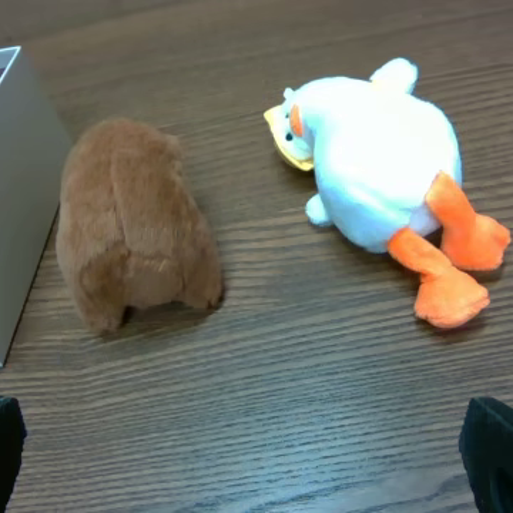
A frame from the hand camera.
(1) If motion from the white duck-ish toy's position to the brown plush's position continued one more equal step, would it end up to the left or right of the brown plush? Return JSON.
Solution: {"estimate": "left"}
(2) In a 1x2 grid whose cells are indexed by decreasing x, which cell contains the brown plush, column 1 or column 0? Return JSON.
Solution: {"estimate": "column 1"}
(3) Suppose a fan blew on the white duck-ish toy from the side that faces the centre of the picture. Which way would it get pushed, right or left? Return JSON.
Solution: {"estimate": "right"}
